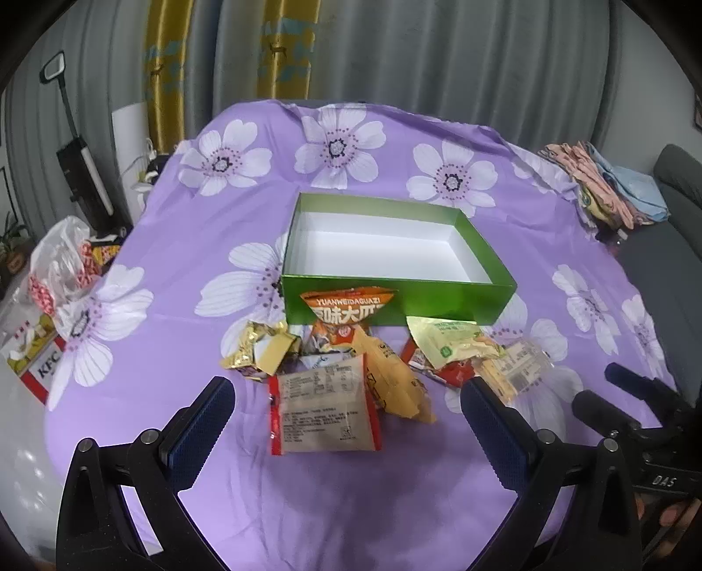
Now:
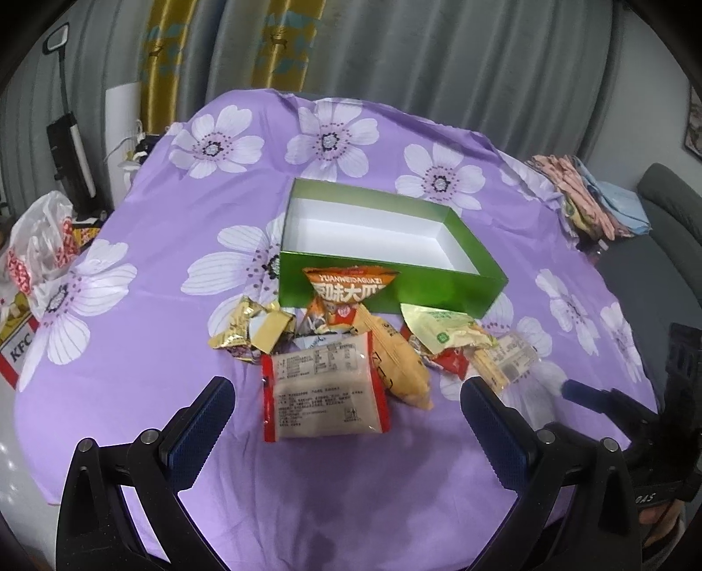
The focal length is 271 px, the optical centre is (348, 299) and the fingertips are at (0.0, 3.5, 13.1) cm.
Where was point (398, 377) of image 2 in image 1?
[391, 399]
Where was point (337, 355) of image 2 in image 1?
[334, 378]
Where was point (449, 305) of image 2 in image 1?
[457, 314]
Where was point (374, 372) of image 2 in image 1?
[368, 394]
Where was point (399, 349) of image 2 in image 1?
[394, 371]
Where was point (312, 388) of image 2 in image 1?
[312, 407]
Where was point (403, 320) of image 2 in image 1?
[409, 333]
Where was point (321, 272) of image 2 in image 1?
[319, 297]
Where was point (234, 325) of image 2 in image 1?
[242, 347]
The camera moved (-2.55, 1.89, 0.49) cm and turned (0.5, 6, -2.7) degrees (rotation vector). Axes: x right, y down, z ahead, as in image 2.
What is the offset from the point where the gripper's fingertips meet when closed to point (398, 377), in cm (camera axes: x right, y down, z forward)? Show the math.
Match in image 1: (391, 399)
Lens distortion: small
Corrected for the turn = (391, 399) rotated by (-0.5, -6, 2.7) degrees = (358, 402)
Disparity in x = 358 - 398 = -40 px
Pixels from centre = 358 - 348 = 10 px
Depth = (focal length * move right - pixels from centre * move ahead) / disparity = (271 * (-2.55) - 10 * 0.49) / (-40) = (-691.05 - 4.9) / (-40) = -695.95 / (-40) = 17.4 cm
Right of the camera: about 3.3 cm
Down from the camera: about 5.2 cm
Offset = (right, down, depth) - fingertips = (3.3, 5.2, 17.4) - (0.0, 3.5, 13.1) = (3.3, 1.7, 4.3) cm
Would the fingertips close on that exact spot? no
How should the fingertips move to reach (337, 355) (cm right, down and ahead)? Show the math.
Match in image 1: (334, 378)
Lens distortion: small
Corrected for the turn = (334, 378) rotated by (-0.5, -6, 2.7) degrees = (301, 380)
Disparity in x = 301 - 337 = -36 px
Pixels from centre = 301 - 348 = -47 px
Depth = (focal length * move right - pixels from centre * move ahead) / disparity = (271 * (-2.55) - (-47) * 0.49) / (-36) = (-691.05 - (-23.03)) / (-36) = -668.02 / (-36) = 18.6 cm
Right of the camera = (x - centre x) * depth / focal length = (337 - 348) * 18.6 / 271 = -0.8 cm
Down from the camera = (y - centre y) * depth / focal length = (355 - 299) * 18.6 / 271 = 3.8 cm
Offset = (right, down, depth) - fingertips = (-0.8, 3.8, 18.6) - (0.0, 3.5, 13.1) = (-0.8, 0.3, 5.5) cm
Would the fingertips close on that exact spot? no
